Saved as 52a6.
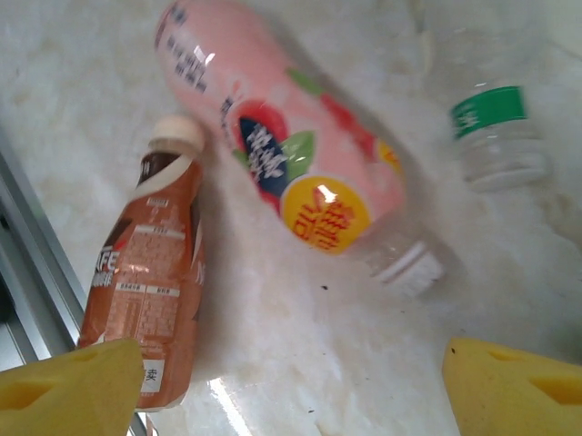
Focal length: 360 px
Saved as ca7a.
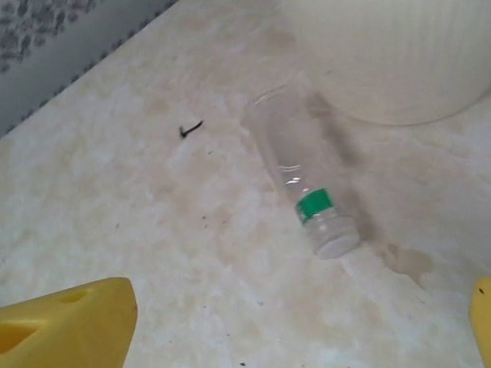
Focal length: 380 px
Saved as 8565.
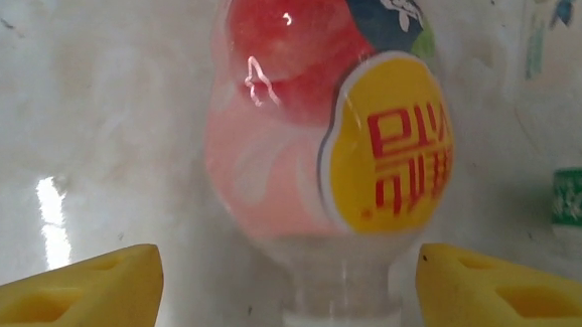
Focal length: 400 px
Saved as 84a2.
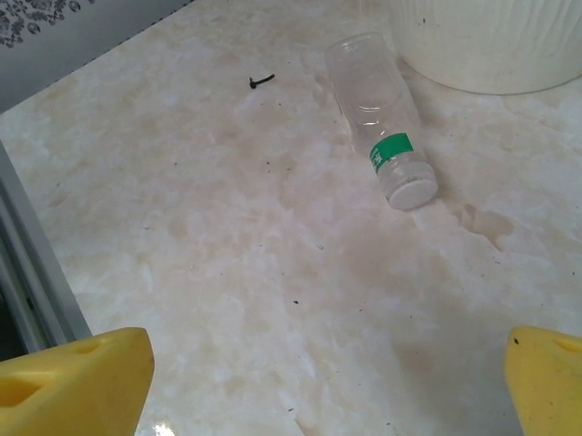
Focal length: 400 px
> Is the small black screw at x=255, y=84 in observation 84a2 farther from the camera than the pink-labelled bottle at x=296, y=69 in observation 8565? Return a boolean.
true
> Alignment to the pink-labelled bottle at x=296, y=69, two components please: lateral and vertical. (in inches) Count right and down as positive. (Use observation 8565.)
0.1, -1.7
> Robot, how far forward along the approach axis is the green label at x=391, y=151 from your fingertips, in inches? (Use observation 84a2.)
8.5
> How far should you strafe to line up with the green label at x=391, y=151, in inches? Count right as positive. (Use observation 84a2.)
1.9
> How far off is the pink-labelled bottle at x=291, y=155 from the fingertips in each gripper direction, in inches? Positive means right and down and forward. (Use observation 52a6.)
0.0, -1.0, 3.9
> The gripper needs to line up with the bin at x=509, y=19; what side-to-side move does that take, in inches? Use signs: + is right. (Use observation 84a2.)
5.6
